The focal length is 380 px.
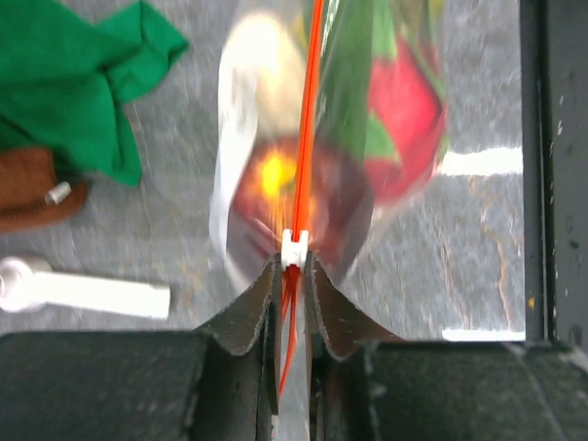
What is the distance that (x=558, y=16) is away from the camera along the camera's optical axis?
0.313 m

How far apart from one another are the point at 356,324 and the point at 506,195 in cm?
29.0

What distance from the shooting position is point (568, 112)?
30.7 cm

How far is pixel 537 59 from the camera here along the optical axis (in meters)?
0.317

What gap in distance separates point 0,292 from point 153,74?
273 millimetres

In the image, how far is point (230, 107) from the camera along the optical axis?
6.69 inches

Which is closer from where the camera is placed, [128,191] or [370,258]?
[370,258]

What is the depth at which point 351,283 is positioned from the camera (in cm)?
34.4

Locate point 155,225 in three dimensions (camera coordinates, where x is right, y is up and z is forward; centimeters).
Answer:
(-14.4, -0.5, 39.9)

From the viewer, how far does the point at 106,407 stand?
0.031 m

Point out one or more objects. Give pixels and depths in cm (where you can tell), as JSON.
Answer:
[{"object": "thin red-orange zipper strip", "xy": [311, 98]}, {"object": "small white slider", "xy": [293, 246], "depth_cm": 13.7}]

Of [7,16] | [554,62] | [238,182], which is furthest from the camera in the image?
[554,62]

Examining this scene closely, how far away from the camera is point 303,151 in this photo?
5.74 inches

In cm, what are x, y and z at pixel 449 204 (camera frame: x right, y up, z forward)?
(13.4, 1.4, 32.7)

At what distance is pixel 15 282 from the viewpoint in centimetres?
39.9

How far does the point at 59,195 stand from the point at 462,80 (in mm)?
384

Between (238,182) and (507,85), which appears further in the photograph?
(507,85)

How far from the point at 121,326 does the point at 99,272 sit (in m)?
0.063
